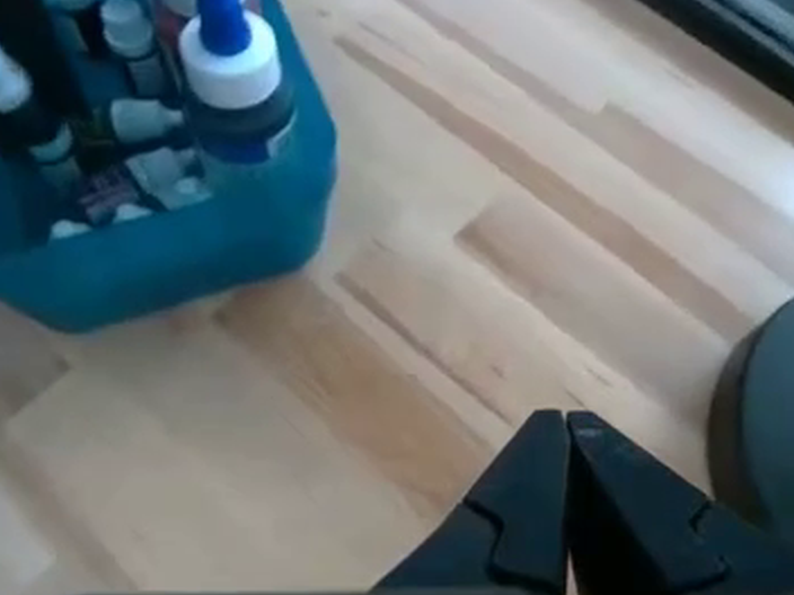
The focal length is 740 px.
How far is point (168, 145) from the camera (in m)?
0.298
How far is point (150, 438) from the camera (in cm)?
25.5
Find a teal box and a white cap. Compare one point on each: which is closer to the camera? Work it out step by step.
Teal box: pixel (120, 273), depth ≈ 23.6 cm
White cap: pixel (235, 82), depth ≈ 21.0 cm
Compare the depths: 21.0 < 23.6
Closer to the camera: white cap
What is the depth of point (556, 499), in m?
0.076
